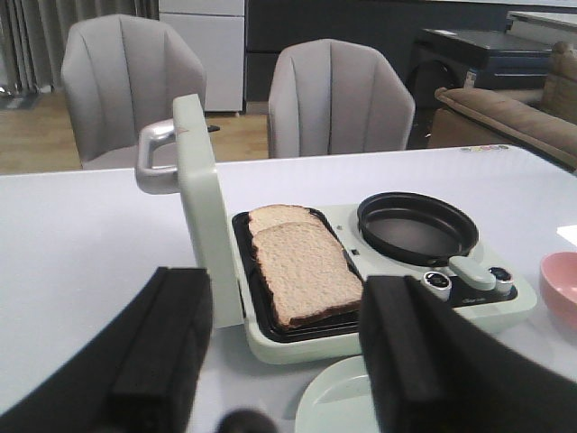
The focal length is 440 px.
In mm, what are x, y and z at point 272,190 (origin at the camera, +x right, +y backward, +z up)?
(-31, -832, 11)

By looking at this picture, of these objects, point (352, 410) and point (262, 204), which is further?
point (262, 204)

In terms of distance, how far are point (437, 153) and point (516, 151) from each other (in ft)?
0.706

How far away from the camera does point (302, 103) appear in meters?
1.404

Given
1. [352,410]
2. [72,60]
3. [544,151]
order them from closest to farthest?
[352,410], [72,60], [544,151]

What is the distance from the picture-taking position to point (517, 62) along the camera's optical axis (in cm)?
206.5

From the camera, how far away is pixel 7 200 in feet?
2.421

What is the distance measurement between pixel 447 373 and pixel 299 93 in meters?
1.363

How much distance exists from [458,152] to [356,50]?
1.796 feet

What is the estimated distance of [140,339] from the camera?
0.081 metres

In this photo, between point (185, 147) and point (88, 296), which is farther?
point (88, 296)

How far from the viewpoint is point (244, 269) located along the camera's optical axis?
532 mm

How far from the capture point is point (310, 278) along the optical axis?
0.487 metres

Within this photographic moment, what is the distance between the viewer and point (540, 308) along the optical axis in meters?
0.596

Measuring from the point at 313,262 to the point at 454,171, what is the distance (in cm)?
58.7

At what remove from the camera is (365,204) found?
0.652m

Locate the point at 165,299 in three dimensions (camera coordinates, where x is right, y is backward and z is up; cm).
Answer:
(-2.7, -9.5, -2.2)

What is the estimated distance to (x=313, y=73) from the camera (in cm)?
140.8

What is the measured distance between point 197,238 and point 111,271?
1.040 ft

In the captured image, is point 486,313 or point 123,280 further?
point 123,280

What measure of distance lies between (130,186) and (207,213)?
1.736ft

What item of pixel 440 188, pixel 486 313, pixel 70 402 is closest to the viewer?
pixel 70 402

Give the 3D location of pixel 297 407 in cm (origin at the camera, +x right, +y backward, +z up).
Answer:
(0.9, -44.0, -20.8)
